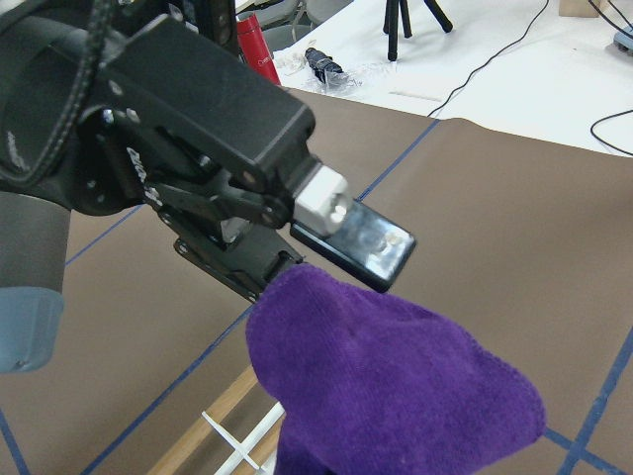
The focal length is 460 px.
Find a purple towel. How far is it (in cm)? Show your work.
Location: (386, 388)
Endpoints: (255, 369), (514, 369)
Apparent size = 514 - 255 = 259 px
True size ~ 8.9 cm
Distance = focal length * true size / apparent size = 460 * 8.9 / 259 = 15.8 cm
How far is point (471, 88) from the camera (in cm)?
103.1
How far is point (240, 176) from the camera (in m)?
0.173
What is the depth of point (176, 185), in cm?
21.2
